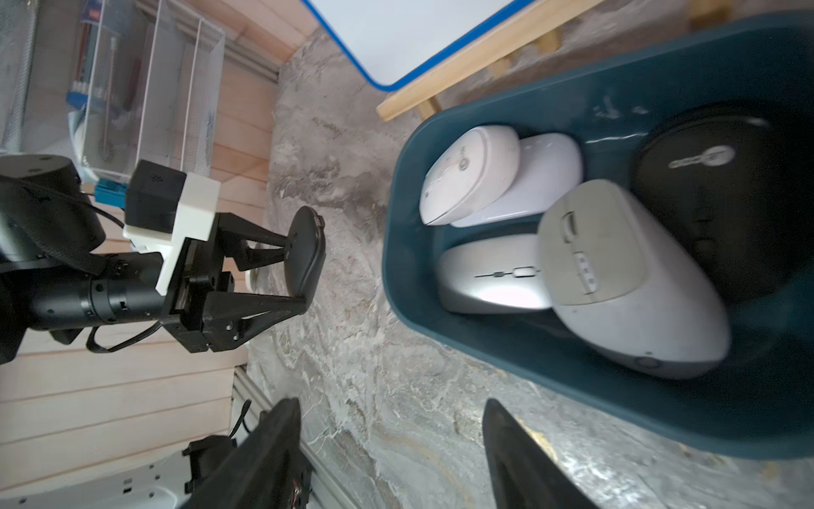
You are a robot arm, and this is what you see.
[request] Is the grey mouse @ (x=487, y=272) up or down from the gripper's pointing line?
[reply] down
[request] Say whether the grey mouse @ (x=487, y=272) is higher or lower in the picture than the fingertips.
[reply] higher
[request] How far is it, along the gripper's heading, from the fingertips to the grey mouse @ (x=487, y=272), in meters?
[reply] 0.135
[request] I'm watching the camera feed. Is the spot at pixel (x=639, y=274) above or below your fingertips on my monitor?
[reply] above
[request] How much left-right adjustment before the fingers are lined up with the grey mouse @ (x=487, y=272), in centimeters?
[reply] 7.6 right
